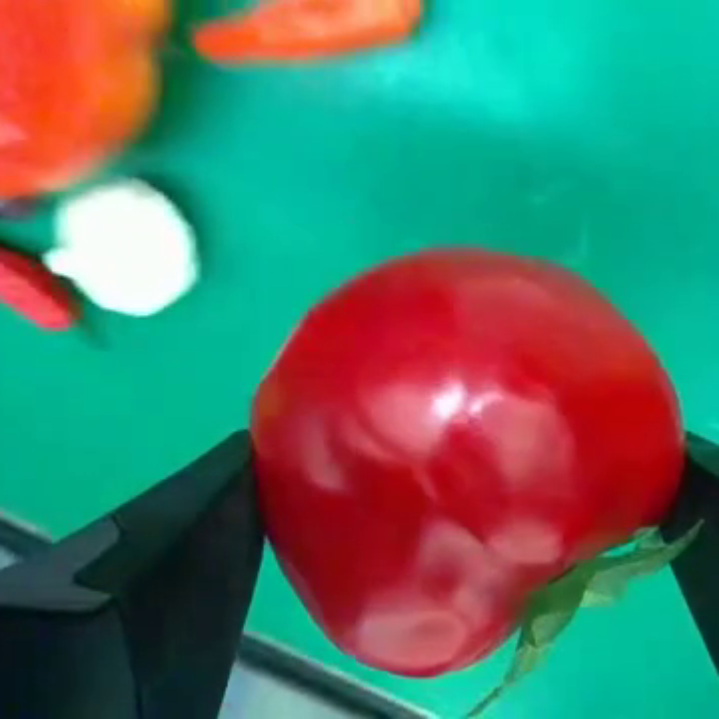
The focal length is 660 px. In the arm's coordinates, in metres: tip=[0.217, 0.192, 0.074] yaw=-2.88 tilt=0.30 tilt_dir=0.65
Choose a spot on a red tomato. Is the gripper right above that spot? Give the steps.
Red tomato: pixel (470, 460)
Going straight down, the gripper lands at: (481, 469)
Offset right in the image ≈ 0.002 m
Offset up in the image ≈ 0.019 m
Image right, in the arm's axes = (cos(yaw), sin(yaw)) = (cos(-2.88), sin(-2.88)) = (-0.966, -0.259)
Image up, in the arm's axes = (-sin(yaw), cos(yaw)) = (0.259, -0.966)
Move = offset right · image right + offset up · image up = 0.002 · (-0.966, -0.259) + 0.019 · (0.259, -0.966) = (0.003, -0.019) m
New position = tip + move = (0.217, 0.192) + (0.003, -0.019) = (0.220, 0.173) m
Length of the move = √(0.003² + (-0.019)²) = 0.019 m
Lined up (within 0.02 m)? 0.019 < 0.02, so yes
